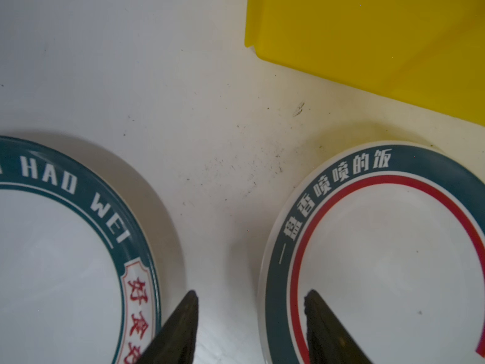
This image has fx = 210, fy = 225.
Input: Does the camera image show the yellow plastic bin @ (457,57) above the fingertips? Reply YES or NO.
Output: YES.
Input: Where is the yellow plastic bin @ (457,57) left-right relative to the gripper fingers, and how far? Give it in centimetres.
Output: 11.2 cm to the right or so.
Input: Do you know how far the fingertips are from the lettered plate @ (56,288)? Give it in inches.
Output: The fingertips are 4.4 in from the lettered plate @ (56,288).
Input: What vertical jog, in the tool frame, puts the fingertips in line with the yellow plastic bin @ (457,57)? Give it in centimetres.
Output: The TCP, moving up or down in the end effector's frame to center on the yellow plastic bin @ (457,57), needs to go 9.3 cm up.
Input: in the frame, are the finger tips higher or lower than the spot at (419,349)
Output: In the frame, the finger tips appear higher than the spot at (419,349).
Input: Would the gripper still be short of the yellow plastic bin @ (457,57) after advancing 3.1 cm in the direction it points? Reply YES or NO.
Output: YES
